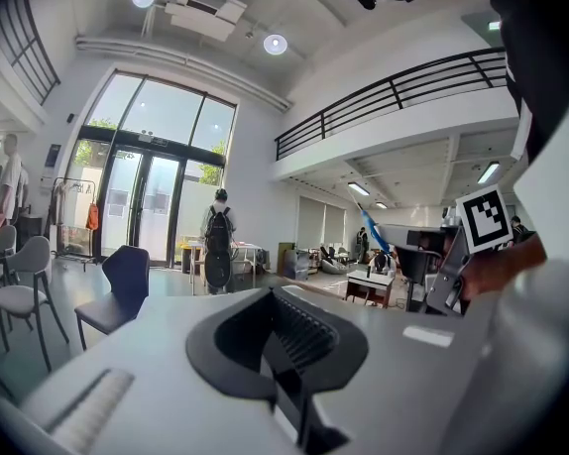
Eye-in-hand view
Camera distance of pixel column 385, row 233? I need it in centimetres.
About 19.4 centimetres
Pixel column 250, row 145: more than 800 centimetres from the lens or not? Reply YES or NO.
NO
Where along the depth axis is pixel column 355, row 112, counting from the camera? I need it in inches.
About 90.0 inches
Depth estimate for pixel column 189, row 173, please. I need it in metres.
About 2.815 metres
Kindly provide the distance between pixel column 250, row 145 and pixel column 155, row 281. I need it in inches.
About 143.3 inches
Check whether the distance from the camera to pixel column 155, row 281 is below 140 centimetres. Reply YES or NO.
NO
